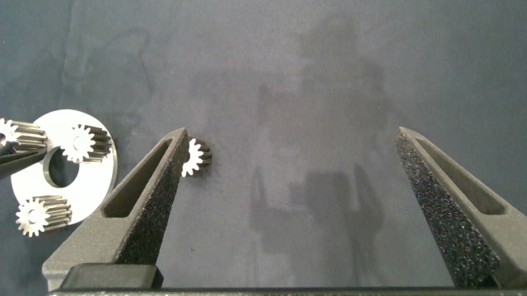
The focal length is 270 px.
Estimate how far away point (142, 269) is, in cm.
6.3
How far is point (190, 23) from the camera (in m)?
0.32
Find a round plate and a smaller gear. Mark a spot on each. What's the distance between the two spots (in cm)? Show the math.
Round plate: pixel (85, 192), depth ≈ 31.1 cm
Smaller gear: pixel (86, 144), depth ≈ 28.6 cm
Gap in the image plane ≈ 6.0 cm
Depth gap = 31.1 − 28.6 = 2.5 cm
Total distance = √(gap in the image plane² + depth gap²) = √(6.0² + 2.5²) = 6.5 cm
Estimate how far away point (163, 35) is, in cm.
32.3
